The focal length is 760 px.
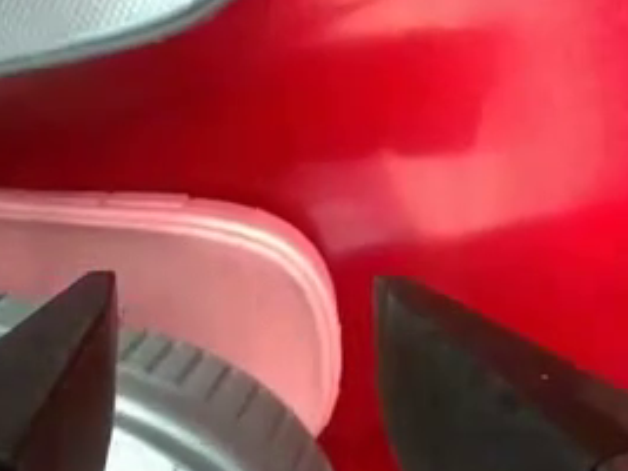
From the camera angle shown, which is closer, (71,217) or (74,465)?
(74,465)

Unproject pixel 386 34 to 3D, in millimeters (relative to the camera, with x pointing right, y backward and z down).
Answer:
(19, -210, -55)

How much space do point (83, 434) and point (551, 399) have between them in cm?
4.7

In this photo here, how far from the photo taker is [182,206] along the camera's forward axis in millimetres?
200

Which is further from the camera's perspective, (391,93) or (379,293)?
(391,93)

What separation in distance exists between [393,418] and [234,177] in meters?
0.130

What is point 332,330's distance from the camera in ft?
0.666

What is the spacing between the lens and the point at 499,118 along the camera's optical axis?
0.219 metres

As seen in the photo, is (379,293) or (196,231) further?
(196,231)

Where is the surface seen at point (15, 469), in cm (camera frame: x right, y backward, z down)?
(-2.3, -5.7, 1.8)

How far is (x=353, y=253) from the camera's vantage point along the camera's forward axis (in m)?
0.227

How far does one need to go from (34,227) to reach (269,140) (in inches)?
2.75

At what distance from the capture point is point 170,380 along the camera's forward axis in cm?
12.3

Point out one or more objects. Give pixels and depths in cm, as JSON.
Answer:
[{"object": "pink slide", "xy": [205, 276], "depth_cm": 19.6}]

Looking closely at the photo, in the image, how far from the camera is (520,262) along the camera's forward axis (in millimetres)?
231

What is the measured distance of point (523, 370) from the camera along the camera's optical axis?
80 mm

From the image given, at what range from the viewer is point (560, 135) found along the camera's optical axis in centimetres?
22.1
